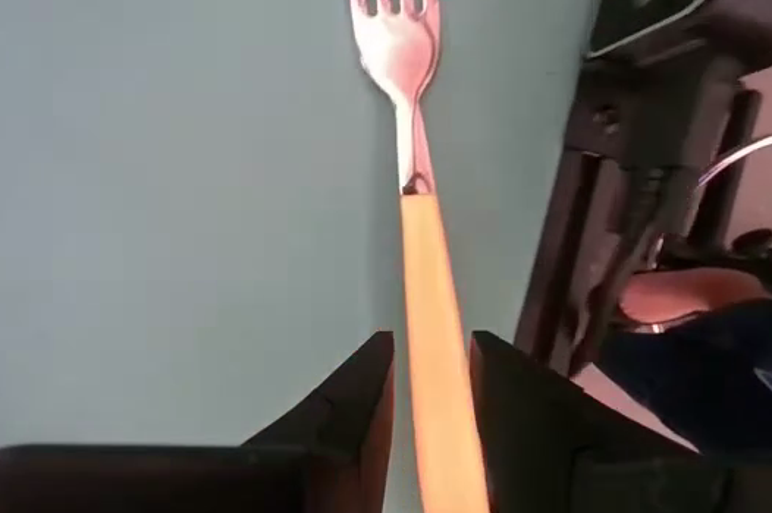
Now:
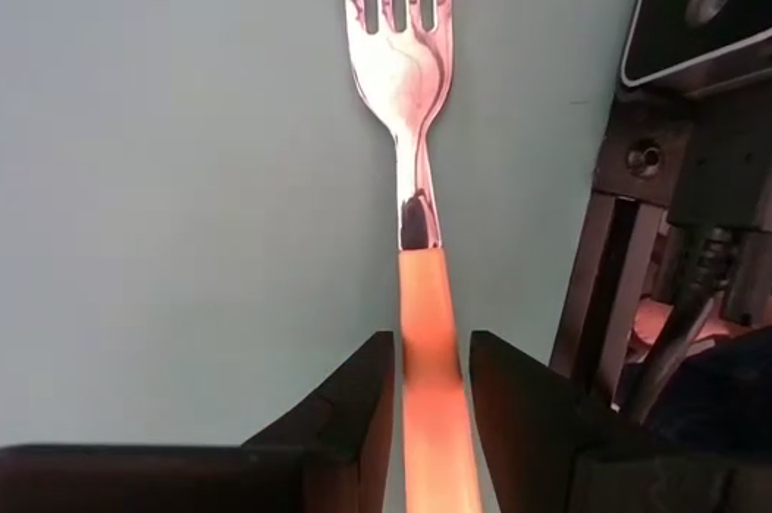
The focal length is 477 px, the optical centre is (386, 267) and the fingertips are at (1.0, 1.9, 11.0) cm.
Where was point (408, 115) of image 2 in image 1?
[404, 83]
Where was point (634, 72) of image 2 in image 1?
[594, 46]
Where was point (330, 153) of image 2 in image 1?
[340, 124]
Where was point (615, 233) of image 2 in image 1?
[582, 183]
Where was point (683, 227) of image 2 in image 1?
[629, 171]
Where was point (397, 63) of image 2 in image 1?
[393, 39]
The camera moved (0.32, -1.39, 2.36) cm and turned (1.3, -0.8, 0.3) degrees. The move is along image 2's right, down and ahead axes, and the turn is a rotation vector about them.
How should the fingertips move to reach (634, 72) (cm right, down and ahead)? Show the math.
In image 1: (594, 46)
Lens distortion: small
Without the rotation = (594, 46) rotated by (-1.3, 0.8, -0.3) degrees = (599, 57)
Parallax in x = 599 - 634 = -35 px
Pixels from centre = 599 - 386 = 213 px
Depth = (focal length · move right - pixels from centre · move ahead) / parallax = (477 · 0.32 - 213 · 2.36) / (-35) = (152.64 - 502.68) / (-35) = -350.04 / (-35) = 10.0 cm
Right of the camera = (x - centre x) · depth / focal length = (634 - 386) · 10.0 / 477 = 5.2 cm
Down from the camera = (y - centre y) · depth / focal length = (72 - 267) · 10.0 / 477 = -4.1 cm
Offset = (right, down, depth) - fingertips = (5.2, -4.1, 10.0) - (1.0, 1.9, 11.0) = (4.2, -6.0, -1.0) cm
Between the fingers? no
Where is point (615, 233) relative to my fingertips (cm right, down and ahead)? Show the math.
In image 1: (582, 183)
Lens distortion: small
Without the rotation = (582, 183) rotated by (-1.3, 0.8, -0.3) degrees = (589, 193)
Parallax in y = 193 - 233 = -40 px
Pixels from centre = 193 - 267 = -74 px
Depth = (focal length · move down - pixels from centre · move ahead) / parallax = (477 · (-1.39) - (-74) · 2.36) / (-40) = (-663.03 - (-174.64)) / (-40) = -488.39 / (-40) = 12.2 cm
Right of the camera = (x - centre x) · depth / focal length = (615 - 386) · 12.2 / 477 = 5.9 cm
Down from the camera = (y - centre y) · depth / focal length = (233 - 267) · 12.2 / 477 = -0.9 cm
Offset = (right, down, depth) - fingertips = (5.9, -0.9, 12.2) - (1.0, 1.9, 11.0) = (4.9, -2.8, 1.2) cm
Between the fingers? no
